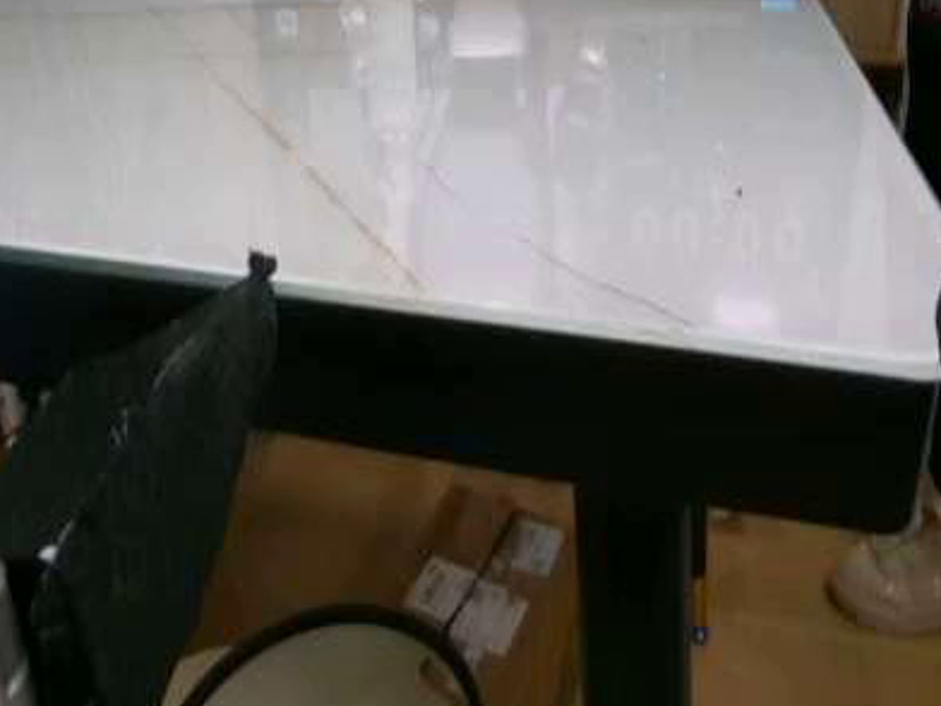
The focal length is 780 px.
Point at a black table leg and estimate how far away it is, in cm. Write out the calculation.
Location: (634, 546)
Edge pixels: (584, 650), (687, 650)
Size in the image = 687 - 584 = 103 px
Actual size ≈ 4.1 cm
Distance from the camera = focal length × actual size / size in the image = 780 × 4.1 / 103 = 31.0 cm
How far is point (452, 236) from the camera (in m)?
0.23
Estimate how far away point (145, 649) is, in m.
0.08
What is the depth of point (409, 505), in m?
1.42
